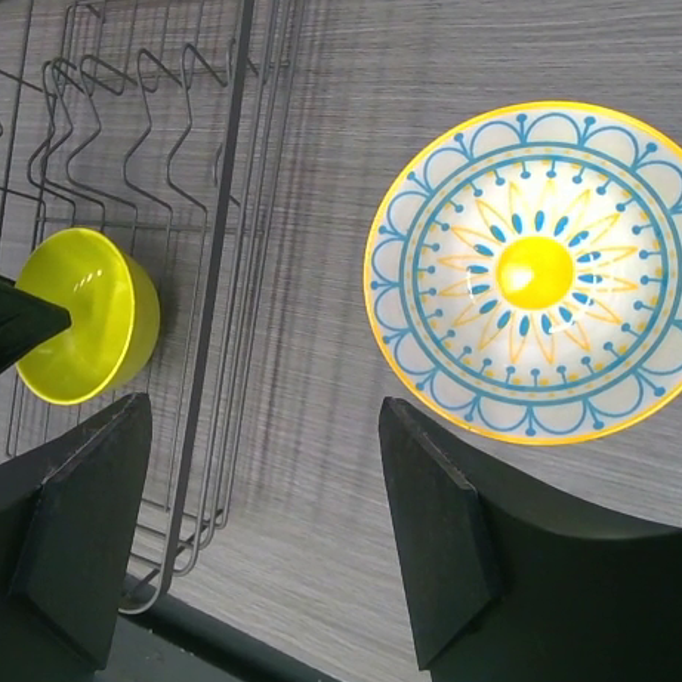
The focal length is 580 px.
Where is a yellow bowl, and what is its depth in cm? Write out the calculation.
Pixel: (79, 269)
Endpoints: (86, 229), (89, 398)
Size in pixels = √((89 - 86)² + (398 - 229)²) = 169 px
Physical size ≈ 10.8 cm
Depth = focal length × physical size / size in pixels = 580 × 10.8 / 169 = 37.1 cm
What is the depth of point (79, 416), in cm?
45.8
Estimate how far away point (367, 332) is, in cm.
35.6
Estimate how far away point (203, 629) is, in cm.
40.5
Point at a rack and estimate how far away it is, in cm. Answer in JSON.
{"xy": [130, 122], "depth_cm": 44.7}
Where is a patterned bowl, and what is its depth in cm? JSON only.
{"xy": [548, 284], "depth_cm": 24.3}
